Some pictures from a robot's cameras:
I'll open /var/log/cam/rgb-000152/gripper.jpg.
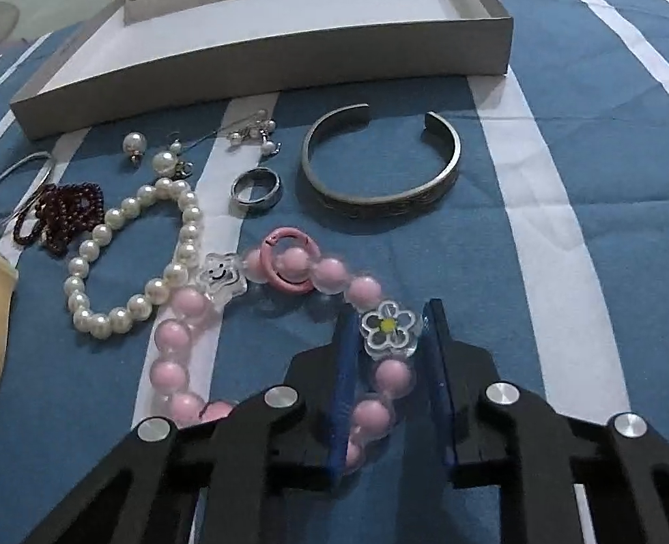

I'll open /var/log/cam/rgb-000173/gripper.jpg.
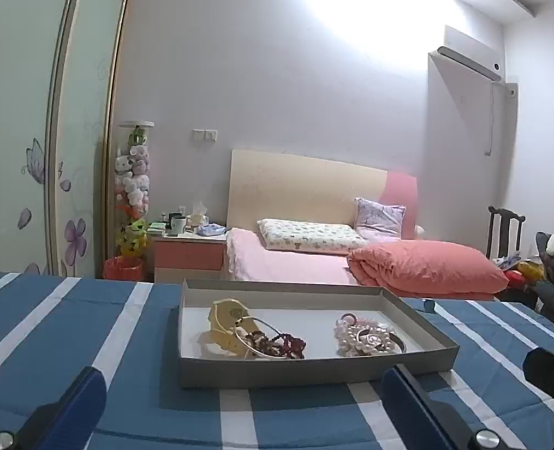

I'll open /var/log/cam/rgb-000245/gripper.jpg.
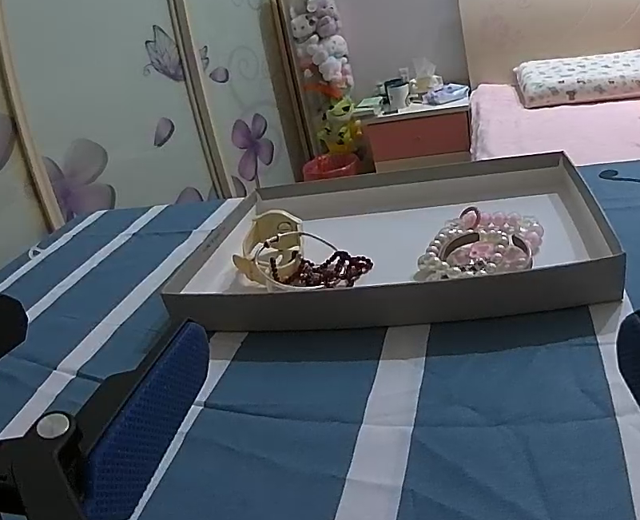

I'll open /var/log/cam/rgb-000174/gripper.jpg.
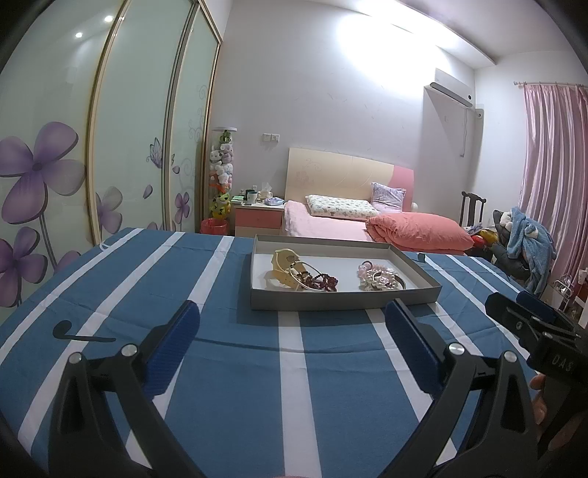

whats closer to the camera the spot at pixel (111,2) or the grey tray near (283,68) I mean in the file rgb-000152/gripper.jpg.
The grey tray near (283,68)

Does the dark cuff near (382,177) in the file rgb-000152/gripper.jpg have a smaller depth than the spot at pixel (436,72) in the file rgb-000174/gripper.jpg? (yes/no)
Yes

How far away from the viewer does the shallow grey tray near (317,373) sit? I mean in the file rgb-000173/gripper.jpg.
Roughly 29.9 centimetres

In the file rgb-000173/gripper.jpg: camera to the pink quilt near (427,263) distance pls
Roughly 135.2 centimetres

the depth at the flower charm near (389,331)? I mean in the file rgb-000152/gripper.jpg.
Roughly 12.1 centimetres

